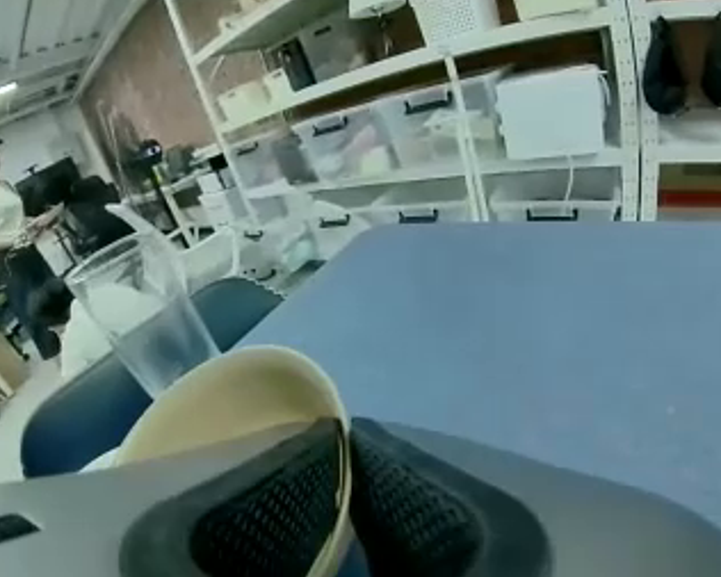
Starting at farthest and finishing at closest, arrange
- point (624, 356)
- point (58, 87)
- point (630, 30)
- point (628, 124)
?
point (58, 87) > point (628, 124) > point (630, 30) > point (624, 356)

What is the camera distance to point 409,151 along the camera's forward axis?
1.218 m

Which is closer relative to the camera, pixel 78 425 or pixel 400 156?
pixel 78 425

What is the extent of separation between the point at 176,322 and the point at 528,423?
20.6cm

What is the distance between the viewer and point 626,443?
0.144 m

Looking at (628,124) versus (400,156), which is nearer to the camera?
(628,124)

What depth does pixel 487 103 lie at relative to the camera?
3.191ft

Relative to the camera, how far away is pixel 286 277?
2209mm

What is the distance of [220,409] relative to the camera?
14.7cm

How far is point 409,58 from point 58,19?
3975mm

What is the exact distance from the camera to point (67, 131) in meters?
3.860

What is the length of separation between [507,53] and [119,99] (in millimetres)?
4407

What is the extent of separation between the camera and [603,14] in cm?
66.6

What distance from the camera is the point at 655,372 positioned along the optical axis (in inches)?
6.52

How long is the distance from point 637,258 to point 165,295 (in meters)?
0.354

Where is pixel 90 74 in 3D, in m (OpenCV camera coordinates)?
(-3.553, -2.741, 3.231)

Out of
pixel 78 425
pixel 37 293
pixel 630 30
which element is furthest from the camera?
pixel 37 293

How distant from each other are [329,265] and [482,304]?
0.177m

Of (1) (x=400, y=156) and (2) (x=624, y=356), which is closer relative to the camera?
(2) (x=624, y=356)

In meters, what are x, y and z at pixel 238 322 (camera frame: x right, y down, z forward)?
(-0.130, 0.038, 0.355)

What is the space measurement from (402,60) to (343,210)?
69.7cm

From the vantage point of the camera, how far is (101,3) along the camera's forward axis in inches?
91.98

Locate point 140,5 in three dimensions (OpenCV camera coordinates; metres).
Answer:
(-2.107, -2.667, 2.270)
